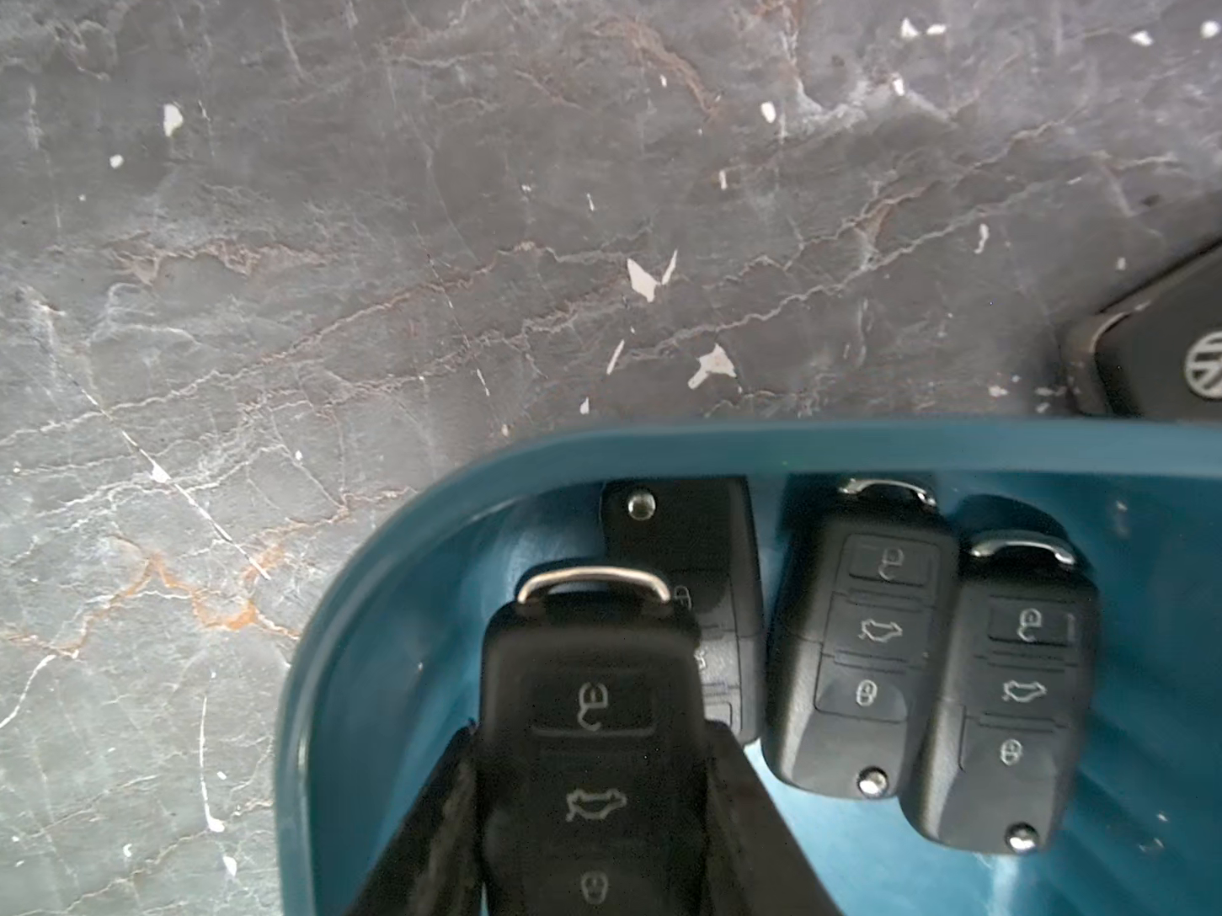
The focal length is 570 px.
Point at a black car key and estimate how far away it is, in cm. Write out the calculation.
Pixel: (989, 797)
Endpoints: (972, 850), (1053, 539)
Size in the image = sqrt((1053 - 972)^2 + (850 - 539)^2) = 321 px
Physical size ≈ 6.5 cm
Depth = focal length * physical size / size in the image = 570 * 6.5 / 321 = 11.5 cm
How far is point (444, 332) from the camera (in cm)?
13.3
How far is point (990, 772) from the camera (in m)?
0.12
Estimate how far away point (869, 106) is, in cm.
12.2
